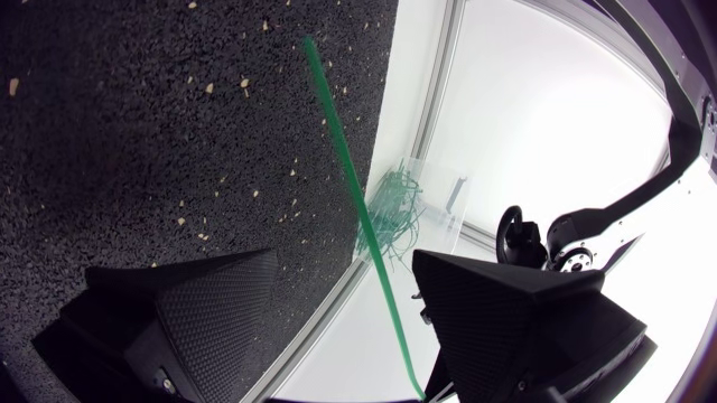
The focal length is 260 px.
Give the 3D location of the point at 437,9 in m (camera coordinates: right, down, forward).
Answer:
(0.180, -0.362, 0.397)

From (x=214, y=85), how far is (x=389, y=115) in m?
0.33

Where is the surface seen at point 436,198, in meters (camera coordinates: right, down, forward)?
(0.168, 0.019, 0.464)

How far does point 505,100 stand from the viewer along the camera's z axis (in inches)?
20.70

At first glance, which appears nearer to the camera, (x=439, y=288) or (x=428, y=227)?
(x=439, y=288)

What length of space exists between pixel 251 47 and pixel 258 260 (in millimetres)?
103

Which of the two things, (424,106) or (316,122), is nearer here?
(316,122)

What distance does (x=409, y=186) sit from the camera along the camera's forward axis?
0.50m

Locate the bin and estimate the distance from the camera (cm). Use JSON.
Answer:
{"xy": [417, 200], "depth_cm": 45.9}

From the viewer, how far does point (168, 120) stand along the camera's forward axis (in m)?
0.09

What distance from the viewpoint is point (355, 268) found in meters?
0.63

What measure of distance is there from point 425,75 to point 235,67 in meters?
0.50

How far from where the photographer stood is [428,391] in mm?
152

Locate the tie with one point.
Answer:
(368, 214)

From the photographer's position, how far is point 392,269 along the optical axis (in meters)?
0.52

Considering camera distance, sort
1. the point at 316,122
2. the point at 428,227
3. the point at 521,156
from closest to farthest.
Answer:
the point at 316,122 → the point at 428,227 → the point at 521,156

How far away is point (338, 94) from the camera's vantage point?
0.680 ft

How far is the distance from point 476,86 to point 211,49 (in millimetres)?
634

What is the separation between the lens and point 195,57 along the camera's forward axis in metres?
0.09
